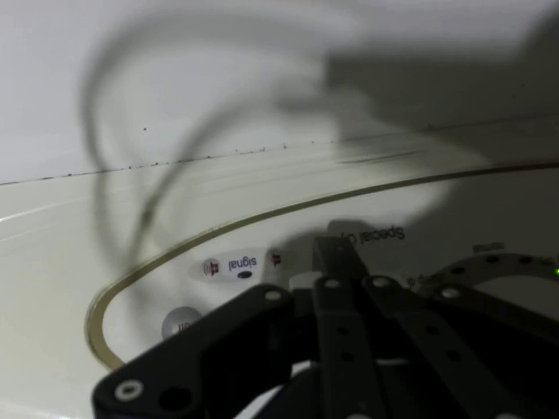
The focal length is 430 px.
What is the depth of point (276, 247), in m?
0.194
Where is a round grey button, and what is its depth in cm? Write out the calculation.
Pixel: (179, 315)
Edge pixels: (161, 328), (195, 310)
Size in pixels = √((195 − 161)² + (328 − 310)²) = 38 px
Real size ≈ 1.6 cm
Distance from the camera = focal length × real size / size in pixels = 430 × 1.6 / 38 = 18.1 cm
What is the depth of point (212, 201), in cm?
20.2
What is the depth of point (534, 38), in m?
0.186
